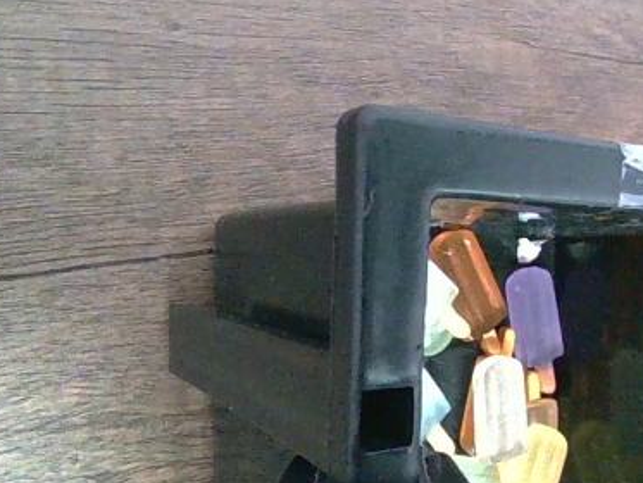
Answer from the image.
Of the spot at (50, 142) and the spot at (640, 268), the one nearer the lens is the spot at (50, 142).
Relative to the camera, the spot at (397, 394) sits at a depth of 76 mm.
The direct distance between the spot at (640, 268) and the spot at (397, 394) works out to 113 mm.
